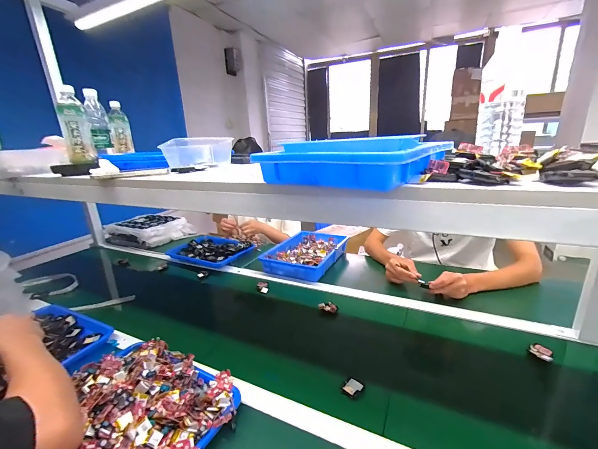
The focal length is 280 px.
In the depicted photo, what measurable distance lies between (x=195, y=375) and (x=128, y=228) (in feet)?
3.581

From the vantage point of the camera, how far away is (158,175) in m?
0.596

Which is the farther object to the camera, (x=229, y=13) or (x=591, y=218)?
(x=229, y=13)

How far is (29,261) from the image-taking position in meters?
1.659

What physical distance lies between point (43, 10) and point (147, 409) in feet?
4.842

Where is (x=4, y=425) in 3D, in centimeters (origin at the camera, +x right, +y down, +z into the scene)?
(-34.2, 23.2, 32.1)

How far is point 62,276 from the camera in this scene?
1045 millimetres

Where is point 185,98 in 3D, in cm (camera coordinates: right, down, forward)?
(-94.3, -104.9, 230.6)

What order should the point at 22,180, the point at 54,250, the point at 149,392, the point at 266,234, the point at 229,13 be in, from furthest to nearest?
the point at 229,13 > the point at 54,250 > the point at 266,234 > the point at 22,180 > the point at 149,392

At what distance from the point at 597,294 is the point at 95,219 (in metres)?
1.745

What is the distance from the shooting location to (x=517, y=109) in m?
0.494

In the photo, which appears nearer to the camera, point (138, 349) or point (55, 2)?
point (138, 349)

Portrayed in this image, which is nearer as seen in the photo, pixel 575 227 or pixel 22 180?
pixel 575 227

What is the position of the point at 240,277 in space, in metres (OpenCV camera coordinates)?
(-0.217, 0.196, 1.021)

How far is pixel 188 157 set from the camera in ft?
2.148

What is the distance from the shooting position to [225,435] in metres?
0.463

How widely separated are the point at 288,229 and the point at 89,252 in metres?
1.074

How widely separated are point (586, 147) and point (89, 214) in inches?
65.56

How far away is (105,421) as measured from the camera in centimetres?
42.9

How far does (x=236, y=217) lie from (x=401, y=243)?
3.265ft

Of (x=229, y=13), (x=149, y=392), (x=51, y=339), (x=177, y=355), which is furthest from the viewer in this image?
(x=229, y=13)

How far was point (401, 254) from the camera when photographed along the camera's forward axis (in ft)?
5.503

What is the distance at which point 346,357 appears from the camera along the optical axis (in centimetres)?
76.0
